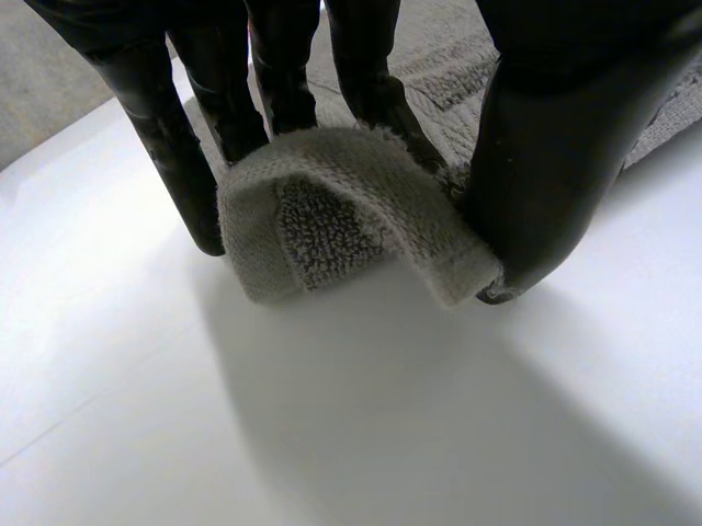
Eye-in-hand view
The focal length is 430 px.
The camera sees the point at (65, 197) at a depth of 0.34 m.
The distance of the point at (25, 438) from the point at (76, 356) is about 0.04 m.
The Euclidean distance from the point at (65, 197) to the point at (69, 503) measures 0.28 m.
